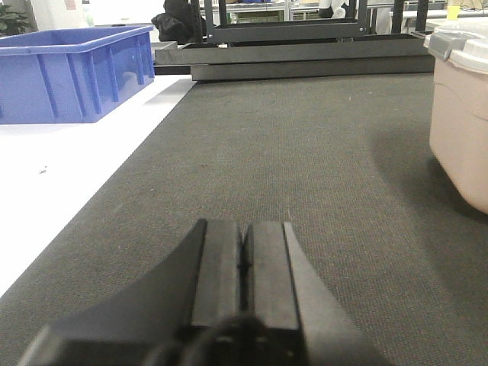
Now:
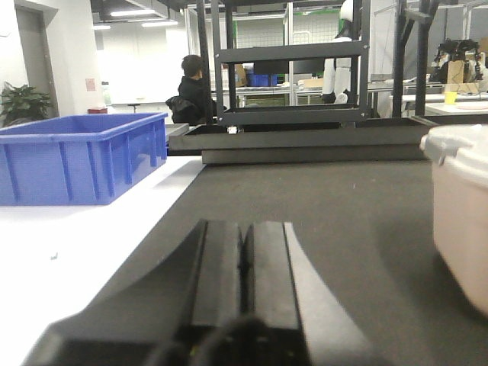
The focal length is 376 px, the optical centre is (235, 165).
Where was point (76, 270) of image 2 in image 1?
[66, 182]
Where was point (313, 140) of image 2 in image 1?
[309, 53]
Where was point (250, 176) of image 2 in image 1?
[242, 92]
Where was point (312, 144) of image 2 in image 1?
[307, 57]
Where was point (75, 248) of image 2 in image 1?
[63, 162]
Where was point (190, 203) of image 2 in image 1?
[180, 119]
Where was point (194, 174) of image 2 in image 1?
[184, 92]
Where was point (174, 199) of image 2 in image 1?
[164, 115]
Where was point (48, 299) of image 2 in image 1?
[39, 208]
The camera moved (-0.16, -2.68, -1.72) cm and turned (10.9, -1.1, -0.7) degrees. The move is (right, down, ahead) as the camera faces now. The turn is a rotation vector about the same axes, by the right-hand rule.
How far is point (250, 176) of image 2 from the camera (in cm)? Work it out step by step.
Match in image 1: (242, 92)
Lens distortion: small
With the camera's turn undone = (242, 92) rotated by (-10.9, 1.1, 0.7) degrees = (249, 165)
Shift in y = 165 - 176 = -11 px
Pixels from centre = 165 - 165 = 0 px
Depth = (focal length * move down - pixels from centre * move ahead) / shift = (376 * (-2.68) - 0 * (-1.72)) / (-11) = (-1007.68 - 0) / (-11) = -1007.68 / (-11) = 91.6 cm
